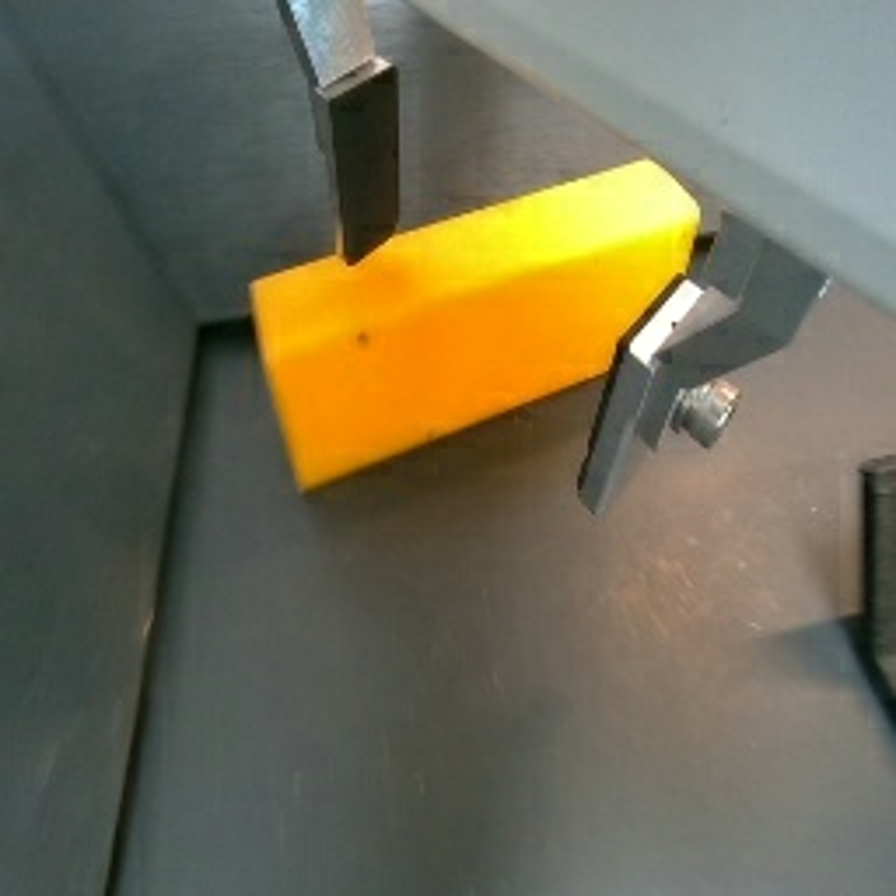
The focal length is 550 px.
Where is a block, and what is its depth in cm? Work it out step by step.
Pixel: (453, 323)
Endpoints: (270, 388), (692, 248)
Apparent size = √((692 - 270)² + (388 - 248)²) = 445 px
True size ≈ 15.0 cm
Depth = focal length · true size / apparent size = 550 · 15.0 / 445 = 18.5 cm
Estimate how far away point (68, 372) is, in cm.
17.3
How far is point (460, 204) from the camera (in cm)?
23.7
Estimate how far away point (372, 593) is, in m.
0.174
